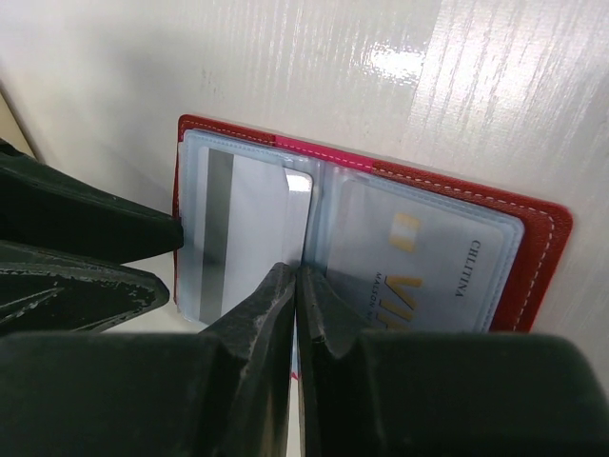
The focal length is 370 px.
Question: Figure out whether the red card holder at (548,221) lies left or right of the hand.
Answer: Pretty sure it's right.

Question: my fingertips and the pale grey credit card at (422,259): how far apart?
Answer: 5.0 centimeters in a straight line.

Question: depth from camera for the red card holder at (548,221)
Answer: The camera is 10.0 centimeters from the red card holder at (548,221).

